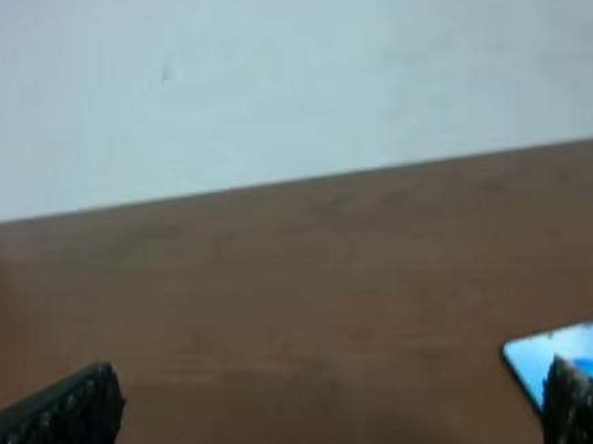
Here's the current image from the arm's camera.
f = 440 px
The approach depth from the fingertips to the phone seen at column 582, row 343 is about 16.2 centimetres.
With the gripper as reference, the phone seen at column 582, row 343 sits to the right.
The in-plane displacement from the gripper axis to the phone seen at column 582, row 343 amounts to 16.3 centimetres right and 12.0 centimetres down.
